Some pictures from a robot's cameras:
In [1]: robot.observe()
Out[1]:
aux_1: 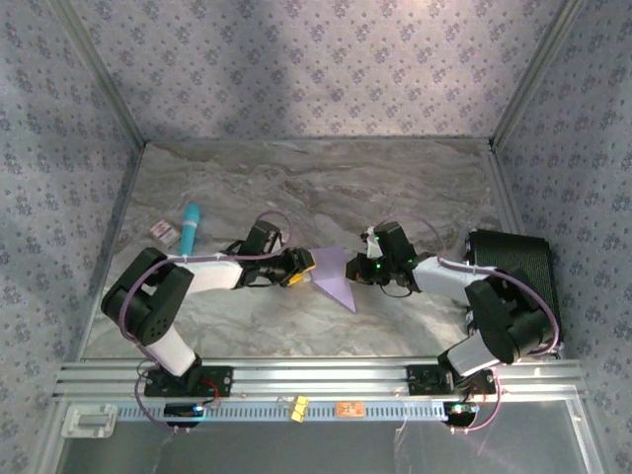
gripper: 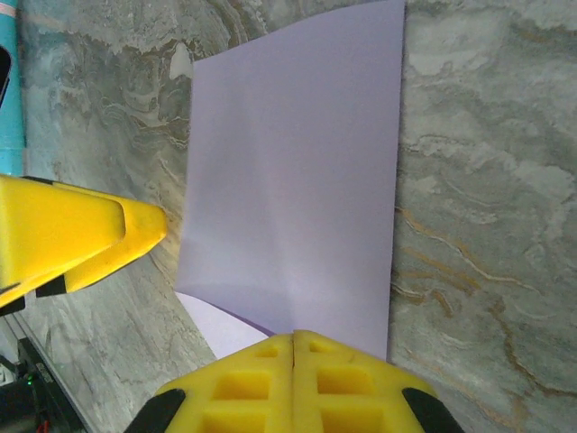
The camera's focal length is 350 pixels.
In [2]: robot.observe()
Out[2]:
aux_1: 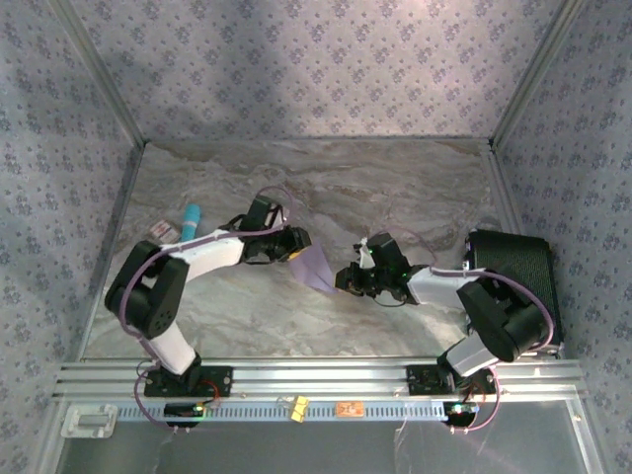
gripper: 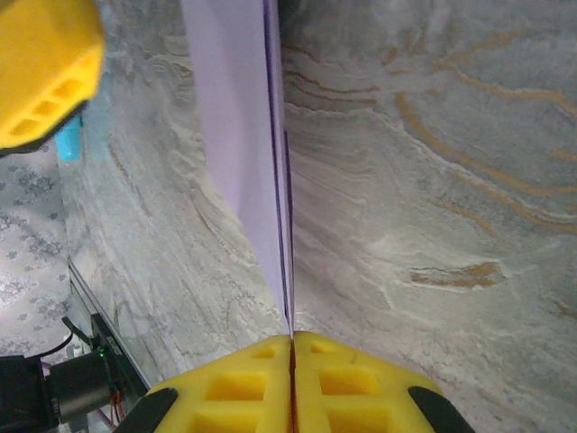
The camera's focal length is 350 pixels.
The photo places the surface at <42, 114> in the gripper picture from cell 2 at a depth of 13 centimetres.
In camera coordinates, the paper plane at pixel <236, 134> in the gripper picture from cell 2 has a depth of 15 centimetres.
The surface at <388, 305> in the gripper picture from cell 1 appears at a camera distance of 11 centimetres.
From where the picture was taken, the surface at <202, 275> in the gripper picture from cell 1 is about 18 centimetres away.
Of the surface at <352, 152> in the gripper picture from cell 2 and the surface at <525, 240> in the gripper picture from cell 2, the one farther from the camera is the surface at <352, 152> in the gripper picture from cell 2.
